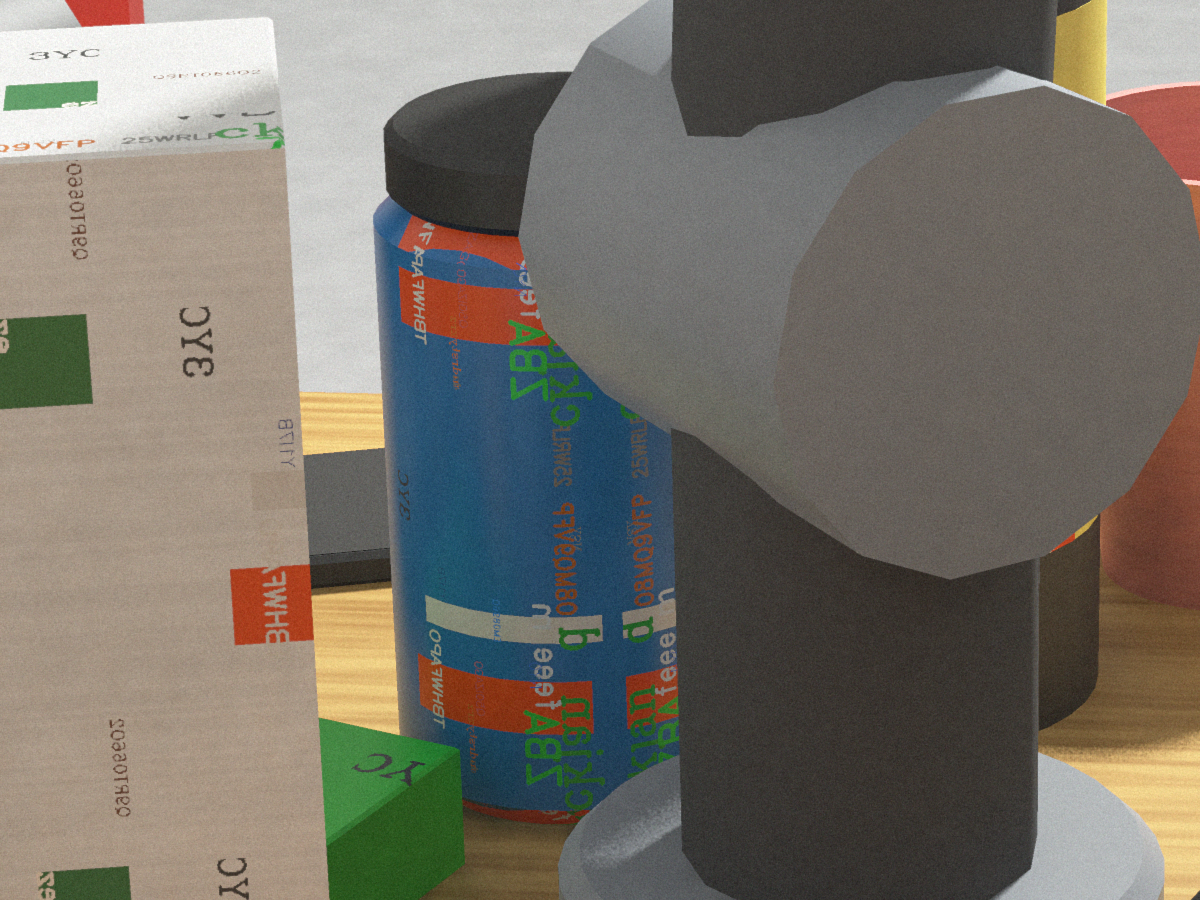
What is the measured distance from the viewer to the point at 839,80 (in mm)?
704

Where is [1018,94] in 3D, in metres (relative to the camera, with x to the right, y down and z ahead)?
(0.067, -0.057, 0.697)

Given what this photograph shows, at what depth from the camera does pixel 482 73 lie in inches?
182.93

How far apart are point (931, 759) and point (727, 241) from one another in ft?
0.343

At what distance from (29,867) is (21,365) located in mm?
80

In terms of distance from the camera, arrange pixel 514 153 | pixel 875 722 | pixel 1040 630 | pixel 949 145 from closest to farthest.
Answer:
pixel 949 145
pixel 875 722
pixel 514 153
pixel 1040 630

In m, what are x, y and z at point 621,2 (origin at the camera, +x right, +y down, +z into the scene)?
(0.024, -0.508, 4.902)

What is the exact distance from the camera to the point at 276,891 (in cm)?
65.7

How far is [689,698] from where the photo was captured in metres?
0.767

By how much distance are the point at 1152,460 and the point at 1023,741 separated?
207mm

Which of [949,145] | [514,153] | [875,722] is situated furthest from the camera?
[514,153]

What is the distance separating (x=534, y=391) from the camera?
83.8 cm

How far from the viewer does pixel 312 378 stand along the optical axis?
12.343ft

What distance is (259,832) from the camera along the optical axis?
65.3cm

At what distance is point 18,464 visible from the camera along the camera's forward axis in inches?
24.75

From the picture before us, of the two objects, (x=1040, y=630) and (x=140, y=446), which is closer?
(x=140, y=446)

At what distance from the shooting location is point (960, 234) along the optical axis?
700 mm

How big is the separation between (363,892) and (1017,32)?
22.3 centimetres

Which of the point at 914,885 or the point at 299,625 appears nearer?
the point at 299,625

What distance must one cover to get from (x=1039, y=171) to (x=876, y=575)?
0.077 meters

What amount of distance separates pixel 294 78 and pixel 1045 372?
3974mm

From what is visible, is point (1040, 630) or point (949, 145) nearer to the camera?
point (949, 145)

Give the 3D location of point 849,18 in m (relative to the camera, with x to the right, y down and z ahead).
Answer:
(0.040, -0.070, 0.701)
